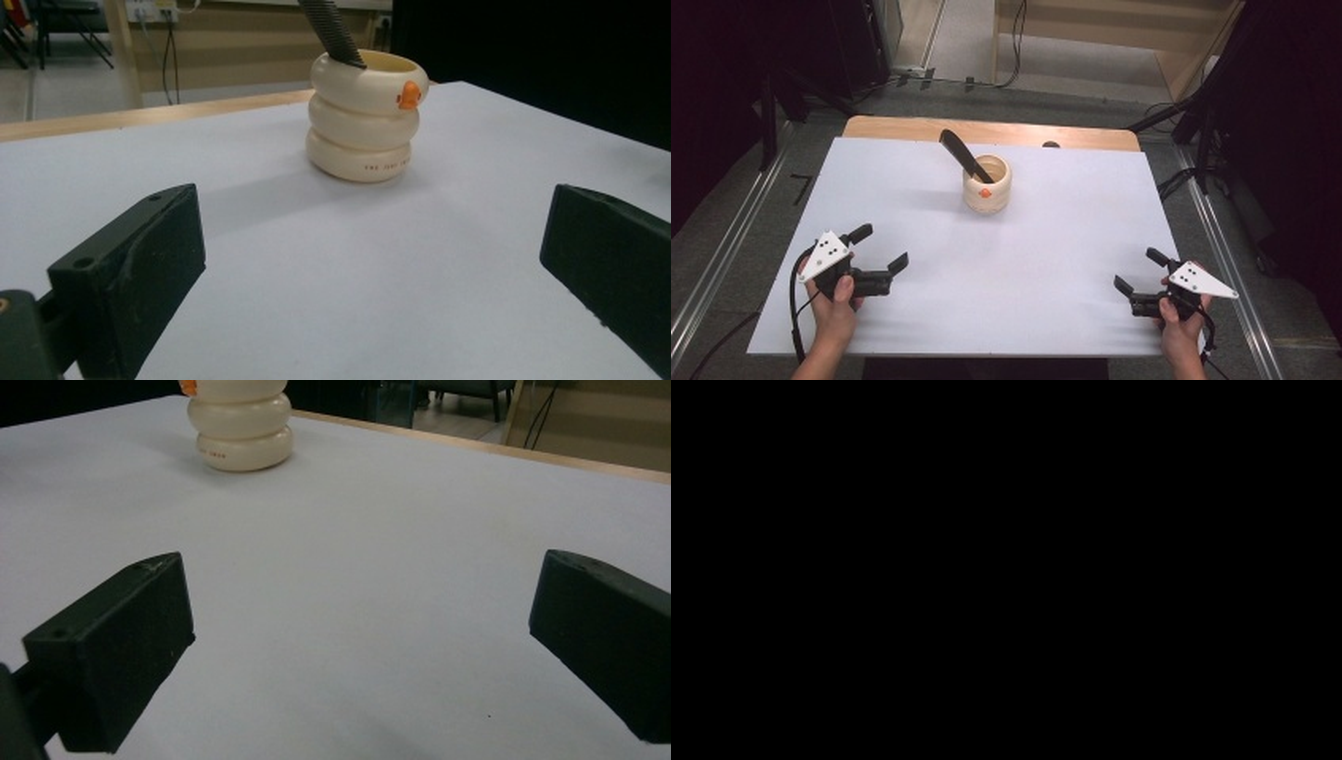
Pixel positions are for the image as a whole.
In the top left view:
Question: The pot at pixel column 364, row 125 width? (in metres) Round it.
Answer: 0.10 m

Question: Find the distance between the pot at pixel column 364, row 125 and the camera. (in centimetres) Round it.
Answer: 28 cm

